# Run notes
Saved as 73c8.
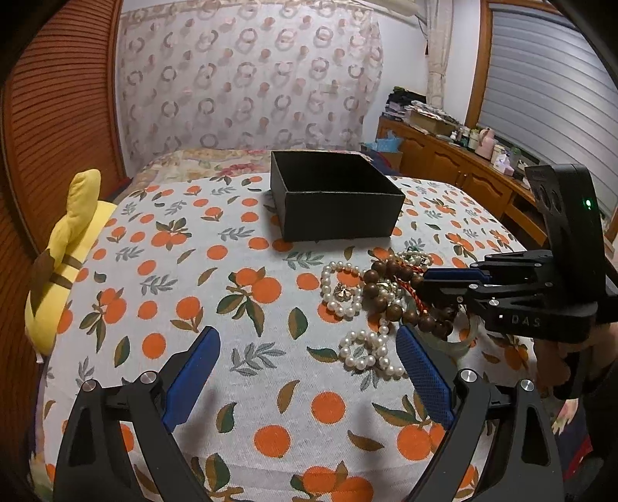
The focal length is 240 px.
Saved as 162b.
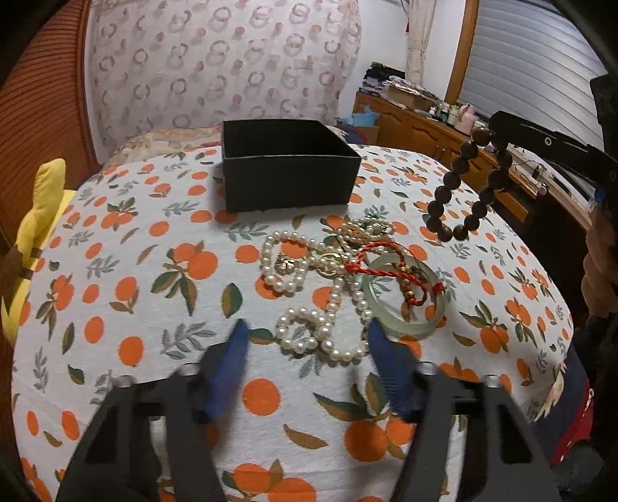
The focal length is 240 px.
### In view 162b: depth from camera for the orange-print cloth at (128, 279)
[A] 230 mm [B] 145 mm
[B]

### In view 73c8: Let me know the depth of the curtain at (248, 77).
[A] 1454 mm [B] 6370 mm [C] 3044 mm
[A]

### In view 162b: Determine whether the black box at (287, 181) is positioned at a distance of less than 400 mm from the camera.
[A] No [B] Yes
[B]

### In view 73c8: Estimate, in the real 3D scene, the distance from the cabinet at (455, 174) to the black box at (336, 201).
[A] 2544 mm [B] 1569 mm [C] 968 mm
[B]

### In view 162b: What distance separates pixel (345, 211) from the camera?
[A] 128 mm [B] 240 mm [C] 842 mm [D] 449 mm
[B]

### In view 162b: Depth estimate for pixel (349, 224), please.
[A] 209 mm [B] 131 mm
[A]

